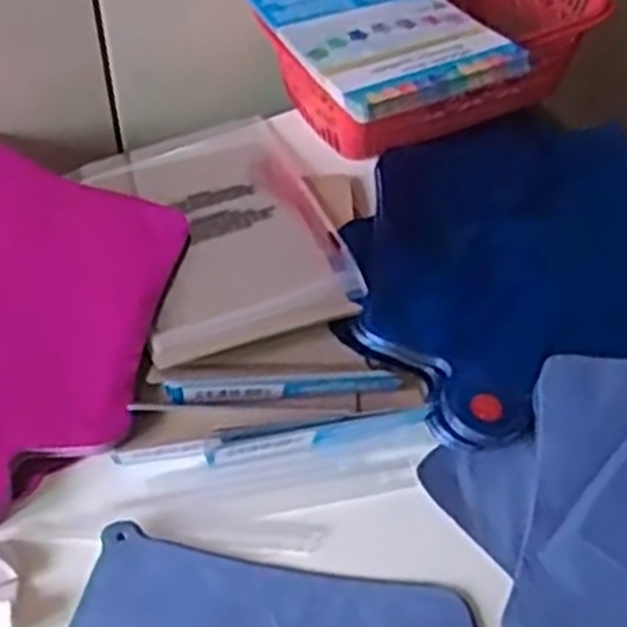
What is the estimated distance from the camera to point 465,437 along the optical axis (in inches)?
18.72

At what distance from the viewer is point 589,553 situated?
442mm

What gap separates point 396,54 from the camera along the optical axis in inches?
21.73

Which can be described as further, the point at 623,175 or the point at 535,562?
the point at 623,175

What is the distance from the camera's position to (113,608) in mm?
420

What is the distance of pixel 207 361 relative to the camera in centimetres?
49.6

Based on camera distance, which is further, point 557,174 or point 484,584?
point 557,174

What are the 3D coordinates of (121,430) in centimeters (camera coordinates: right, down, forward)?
(-9.7, 5.9, 47.1)

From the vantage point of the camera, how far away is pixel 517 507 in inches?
18.10

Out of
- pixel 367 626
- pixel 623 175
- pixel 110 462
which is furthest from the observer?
pixel 623 175

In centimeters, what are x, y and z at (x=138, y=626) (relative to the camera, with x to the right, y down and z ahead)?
(-7.9, 14.1, 41.6)

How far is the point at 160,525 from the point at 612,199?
0.354 meters

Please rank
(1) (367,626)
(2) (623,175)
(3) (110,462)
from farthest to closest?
1. (2) (623,175)
2. (3) (110,462)
3. (1) (367,626)

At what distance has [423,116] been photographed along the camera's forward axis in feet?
2.047

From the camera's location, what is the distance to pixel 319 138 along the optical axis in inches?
25.05

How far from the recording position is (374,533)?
45.4 centimetres

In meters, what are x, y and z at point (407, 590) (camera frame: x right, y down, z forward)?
(0.043, 0.129, 0.434)

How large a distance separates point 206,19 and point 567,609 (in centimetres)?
51.5

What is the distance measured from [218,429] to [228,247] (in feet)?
0.450

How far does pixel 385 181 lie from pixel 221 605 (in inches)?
11.99

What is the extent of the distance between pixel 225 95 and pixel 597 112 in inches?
38.55

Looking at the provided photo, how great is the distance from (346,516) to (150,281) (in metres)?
0.175
